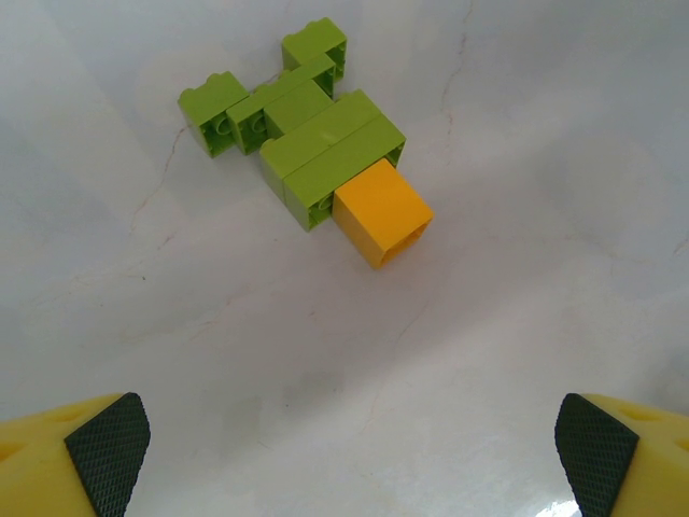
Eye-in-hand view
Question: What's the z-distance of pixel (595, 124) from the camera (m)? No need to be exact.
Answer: 0.26 meters

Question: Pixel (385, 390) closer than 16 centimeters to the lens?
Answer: no

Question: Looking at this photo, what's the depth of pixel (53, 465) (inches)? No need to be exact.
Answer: 3 inches

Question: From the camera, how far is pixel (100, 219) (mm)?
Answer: 221 millimeters

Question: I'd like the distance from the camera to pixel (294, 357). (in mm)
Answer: 207 millimeters

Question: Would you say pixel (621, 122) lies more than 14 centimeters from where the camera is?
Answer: yes

